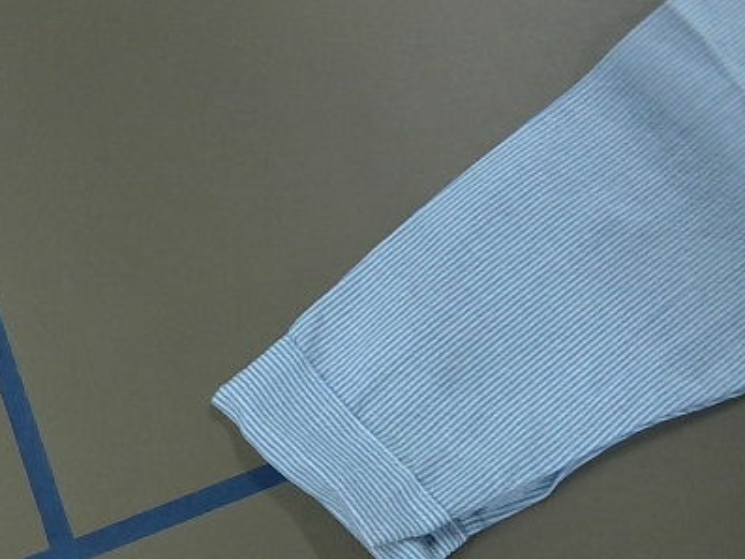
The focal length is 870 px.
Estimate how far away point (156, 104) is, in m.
0.41
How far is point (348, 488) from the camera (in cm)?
35.1
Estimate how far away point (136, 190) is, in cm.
39.8
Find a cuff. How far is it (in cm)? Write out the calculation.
Pixel: (289, 413)
Endpoints: (310, 493), (374, 436)
Size in pixels = √((374 − 310)² + (493 − 436)²) = 86 px
Real size ≈ 3.6 cm
Depth = focal length × real size ÷ size in pixels = 870 × 3.6 ÷ 86 = 36.4 cm
